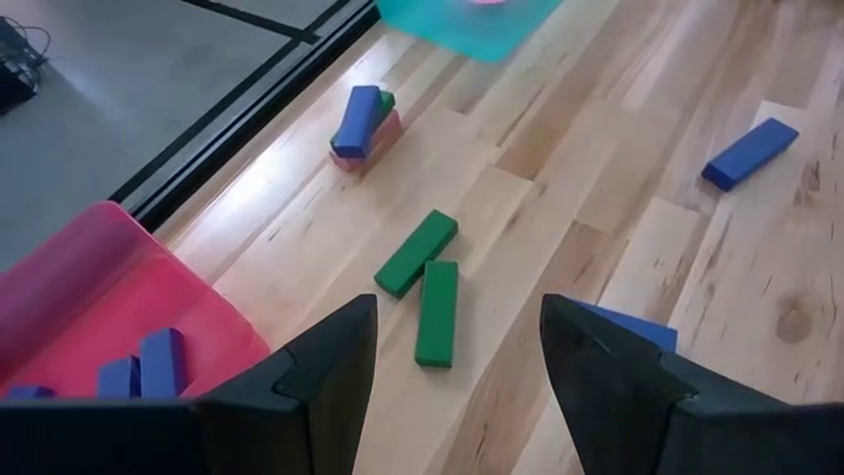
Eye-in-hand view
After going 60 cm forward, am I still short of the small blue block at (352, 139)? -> no
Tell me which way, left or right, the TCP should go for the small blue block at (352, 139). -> left
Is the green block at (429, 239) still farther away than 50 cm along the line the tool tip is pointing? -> no
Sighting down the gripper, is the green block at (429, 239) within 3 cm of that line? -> no
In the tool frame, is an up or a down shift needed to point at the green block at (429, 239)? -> down
